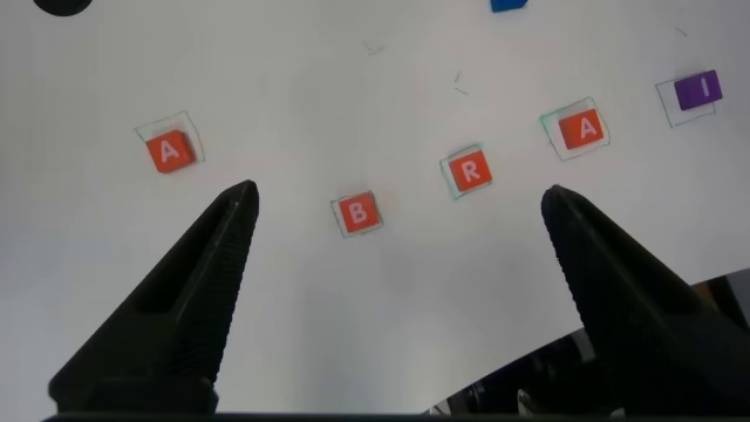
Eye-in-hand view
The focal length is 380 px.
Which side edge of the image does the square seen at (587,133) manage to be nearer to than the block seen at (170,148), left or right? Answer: right
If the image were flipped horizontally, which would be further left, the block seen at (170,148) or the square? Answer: the square
